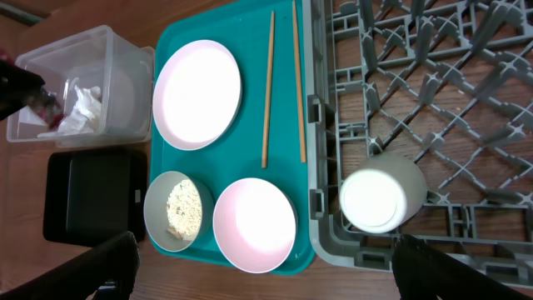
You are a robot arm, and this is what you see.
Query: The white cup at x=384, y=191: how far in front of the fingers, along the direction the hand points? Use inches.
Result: 4.6 in
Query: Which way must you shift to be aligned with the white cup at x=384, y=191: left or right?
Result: right
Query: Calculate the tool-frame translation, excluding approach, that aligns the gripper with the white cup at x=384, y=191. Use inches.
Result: right 3.9 in; down 2.1 in
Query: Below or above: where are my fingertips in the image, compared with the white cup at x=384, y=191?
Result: below
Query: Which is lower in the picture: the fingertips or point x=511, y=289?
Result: point x=511, y=289
